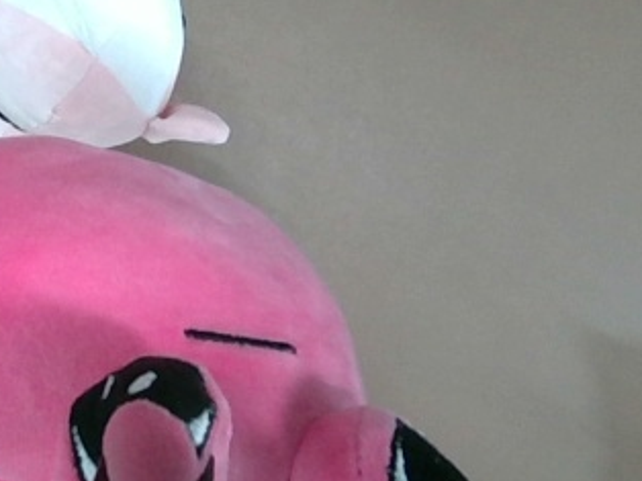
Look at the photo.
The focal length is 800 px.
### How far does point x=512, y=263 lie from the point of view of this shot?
~68.0 centimetres

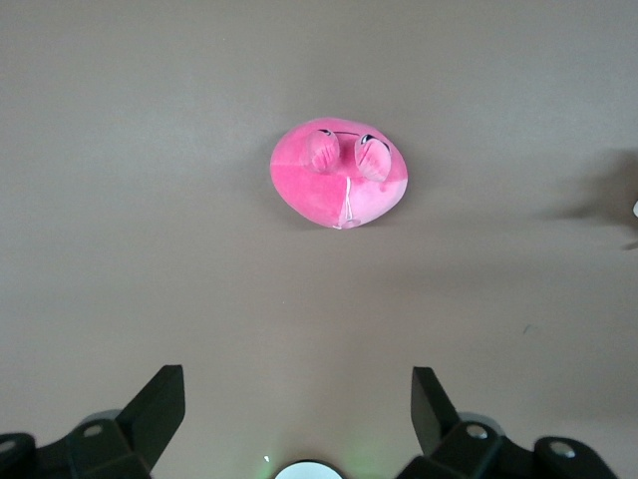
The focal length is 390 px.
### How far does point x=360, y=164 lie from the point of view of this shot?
~44.3 centimetres

